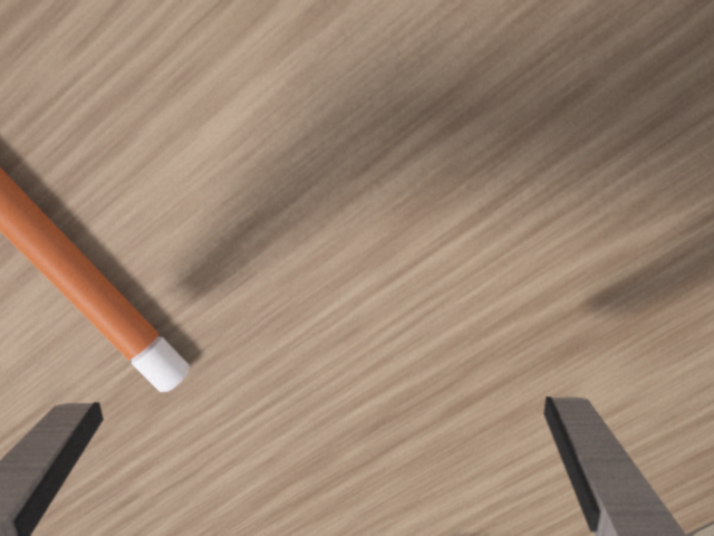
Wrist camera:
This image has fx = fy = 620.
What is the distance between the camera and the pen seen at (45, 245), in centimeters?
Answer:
Approximately 13.1 centimeters
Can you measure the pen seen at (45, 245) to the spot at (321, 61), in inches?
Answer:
Approximately 2.7 inches
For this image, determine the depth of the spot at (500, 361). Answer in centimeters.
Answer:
Approximately 14.2 centimeters
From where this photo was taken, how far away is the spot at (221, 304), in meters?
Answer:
Approximately 0.142 meters
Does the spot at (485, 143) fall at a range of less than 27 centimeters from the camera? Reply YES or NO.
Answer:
YES
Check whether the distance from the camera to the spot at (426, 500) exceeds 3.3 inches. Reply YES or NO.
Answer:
YES
